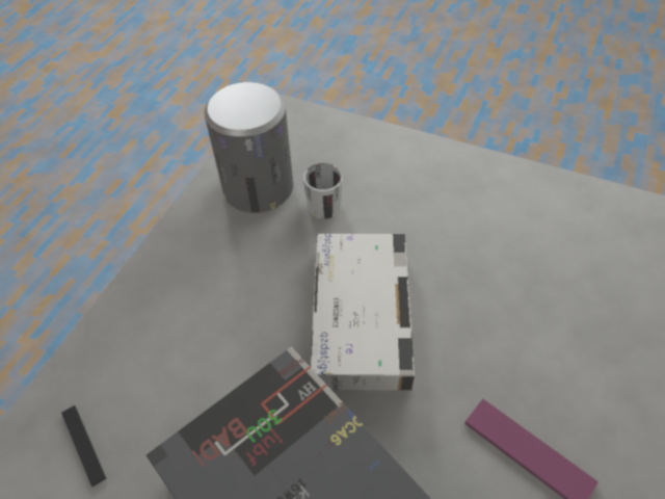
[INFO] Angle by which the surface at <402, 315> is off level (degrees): 0°
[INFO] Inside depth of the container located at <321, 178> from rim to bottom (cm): 3.8 centimetres
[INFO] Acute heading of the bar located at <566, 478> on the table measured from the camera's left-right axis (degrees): 41°
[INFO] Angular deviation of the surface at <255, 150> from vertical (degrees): 0°
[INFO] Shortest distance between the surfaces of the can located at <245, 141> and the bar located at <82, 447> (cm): 23.5 centimetres
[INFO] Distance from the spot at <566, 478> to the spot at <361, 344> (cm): 18.0 centimetres
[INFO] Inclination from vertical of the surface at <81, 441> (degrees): 90°
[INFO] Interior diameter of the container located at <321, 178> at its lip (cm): 3.5 centimetres
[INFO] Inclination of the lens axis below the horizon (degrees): 52°
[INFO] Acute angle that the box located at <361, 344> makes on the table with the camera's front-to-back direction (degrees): 3°
